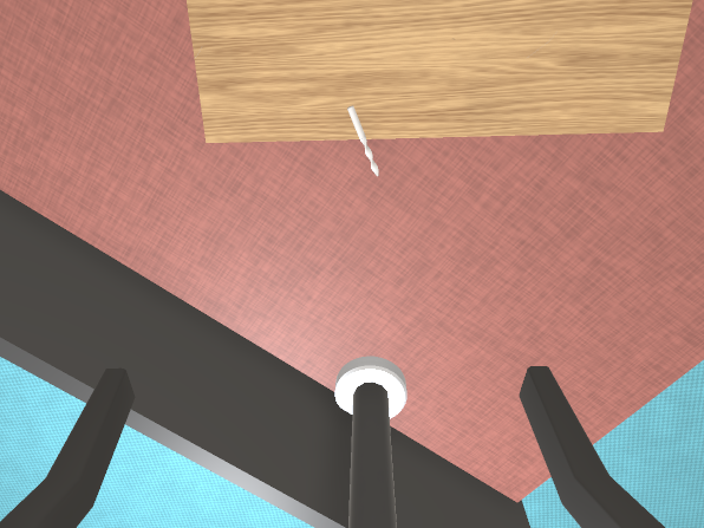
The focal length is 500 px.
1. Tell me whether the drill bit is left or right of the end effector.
right
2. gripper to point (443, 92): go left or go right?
right
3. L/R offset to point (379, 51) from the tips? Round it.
5 cm right
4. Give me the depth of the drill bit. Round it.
51 cm
